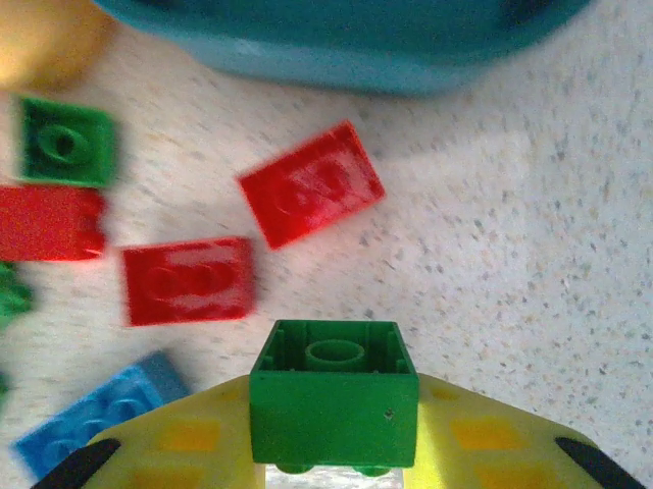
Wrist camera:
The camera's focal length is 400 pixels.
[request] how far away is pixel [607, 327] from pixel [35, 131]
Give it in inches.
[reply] Approx. 9.5 in.
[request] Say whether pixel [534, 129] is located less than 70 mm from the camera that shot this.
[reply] No.
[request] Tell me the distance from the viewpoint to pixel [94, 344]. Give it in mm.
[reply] Approx. 180 mm.
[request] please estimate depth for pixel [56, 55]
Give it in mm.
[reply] Approx. 153 mm.
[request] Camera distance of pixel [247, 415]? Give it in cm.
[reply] Approx. 7.2 cm.
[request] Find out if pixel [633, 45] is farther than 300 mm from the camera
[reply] No.
